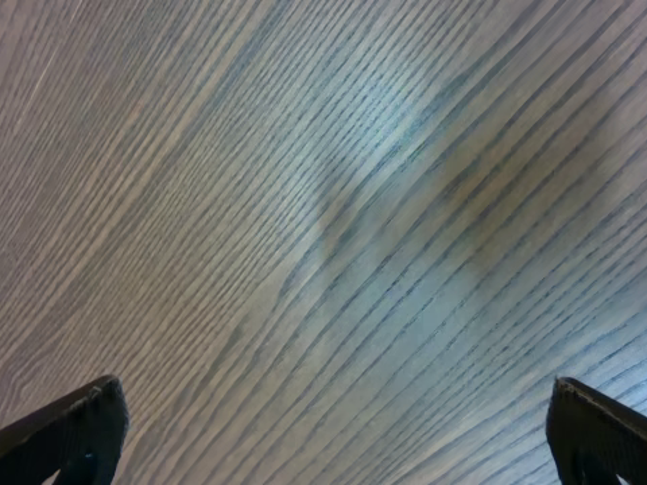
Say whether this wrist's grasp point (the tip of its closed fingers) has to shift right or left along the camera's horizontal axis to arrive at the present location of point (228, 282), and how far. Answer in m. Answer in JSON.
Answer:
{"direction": "left", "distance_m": 0.054}

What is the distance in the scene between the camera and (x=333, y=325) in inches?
9.00

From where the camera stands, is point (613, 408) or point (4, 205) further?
point (4, 205)

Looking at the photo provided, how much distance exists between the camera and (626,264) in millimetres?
186

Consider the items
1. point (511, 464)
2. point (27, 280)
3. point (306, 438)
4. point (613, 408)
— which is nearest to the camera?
point (613, 408)

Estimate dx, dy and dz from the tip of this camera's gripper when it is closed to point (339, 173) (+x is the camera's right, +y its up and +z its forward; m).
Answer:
(0.005, 0.068, 0.115)

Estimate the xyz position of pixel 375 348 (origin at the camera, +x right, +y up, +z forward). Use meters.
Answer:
(0.027, -0.055, 0.225)

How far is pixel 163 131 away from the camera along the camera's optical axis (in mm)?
229

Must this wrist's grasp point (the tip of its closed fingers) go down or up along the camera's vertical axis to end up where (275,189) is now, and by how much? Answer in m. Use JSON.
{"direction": "up", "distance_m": 0.061}

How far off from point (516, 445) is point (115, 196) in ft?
0.823

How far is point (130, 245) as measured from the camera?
9.87 inches

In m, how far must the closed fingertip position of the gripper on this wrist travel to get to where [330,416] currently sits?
0.159

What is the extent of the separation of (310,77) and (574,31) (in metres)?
0.112

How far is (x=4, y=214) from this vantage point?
0.269 metres

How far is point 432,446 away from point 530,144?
0.524ft

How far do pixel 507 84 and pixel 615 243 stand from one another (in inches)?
3.28

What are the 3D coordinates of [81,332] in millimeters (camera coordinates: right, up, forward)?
(-150, -56, 274)

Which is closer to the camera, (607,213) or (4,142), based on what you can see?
(607,213)

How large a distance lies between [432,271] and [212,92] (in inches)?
5.49

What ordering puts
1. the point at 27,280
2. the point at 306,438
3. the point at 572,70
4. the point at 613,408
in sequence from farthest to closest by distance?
the point at 27,280
the point at 306,438
the point at 572,70
the point at 613,408

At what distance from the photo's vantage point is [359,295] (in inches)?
8.72

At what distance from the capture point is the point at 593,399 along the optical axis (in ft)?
0.258

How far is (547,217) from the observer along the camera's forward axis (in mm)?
190

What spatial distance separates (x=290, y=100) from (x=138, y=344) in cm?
17.0

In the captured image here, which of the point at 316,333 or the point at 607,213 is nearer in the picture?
the point at 607,213

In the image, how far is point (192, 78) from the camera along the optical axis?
0.719 feet

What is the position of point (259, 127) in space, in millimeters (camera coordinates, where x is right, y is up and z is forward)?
(-31, 57, 216)
